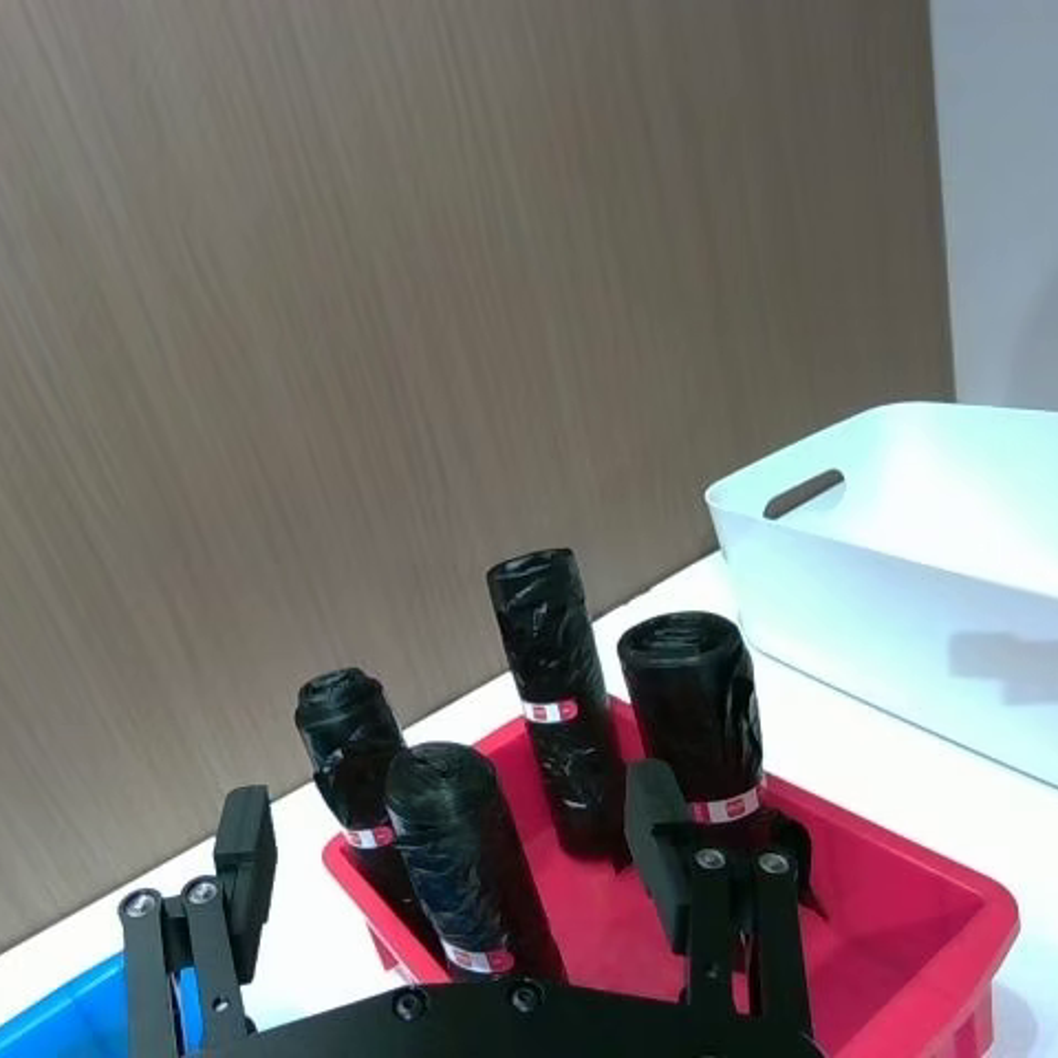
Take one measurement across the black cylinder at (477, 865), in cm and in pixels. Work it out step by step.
Real size ≈ 4.1 cm
Endpoints: (415, 888), (523, 850)
Size in pixels = sqrt((523 - 415)^2 + (888 - 850)^2) = 114 px
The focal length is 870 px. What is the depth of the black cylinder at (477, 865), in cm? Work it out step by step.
Distance from the camera = focal length * real size / size in pixels = 870 * 4.1 / 114 = 31.3 cm
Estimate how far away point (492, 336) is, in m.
0.615
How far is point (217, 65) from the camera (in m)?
0.500
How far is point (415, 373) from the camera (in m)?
0.593
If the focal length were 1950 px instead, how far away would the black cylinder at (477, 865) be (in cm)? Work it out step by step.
Distance from the camera = focal length * real size / size in pixels = 1950 * 4.1 / 114 = 70.1 cm
